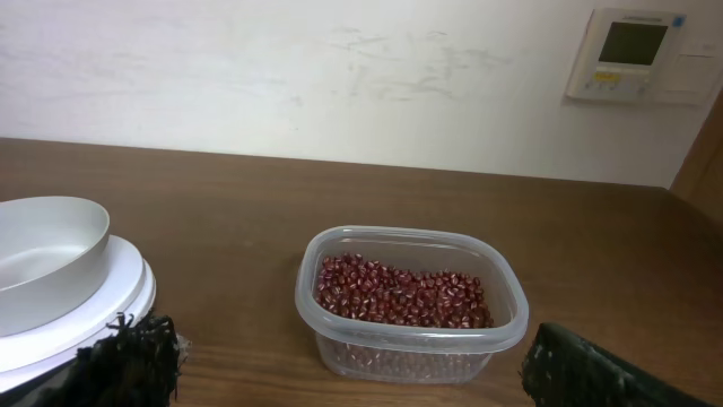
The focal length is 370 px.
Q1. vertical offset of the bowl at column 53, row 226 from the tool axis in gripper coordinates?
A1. Shift 72 mm down.

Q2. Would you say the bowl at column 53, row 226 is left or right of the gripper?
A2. Confirmed: left.

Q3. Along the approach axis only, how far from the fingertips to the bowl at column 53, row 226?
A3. Estimated 193 mm.

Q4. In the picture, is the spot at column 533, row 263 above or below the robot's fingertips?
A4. In the picture, the spot at column 533, row 263 is above the robot's fingertips.

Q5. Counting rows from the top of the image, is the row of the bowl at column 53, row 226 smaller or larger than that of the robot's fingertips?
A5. The row number is smaller for the bowl at column 53, row 226.

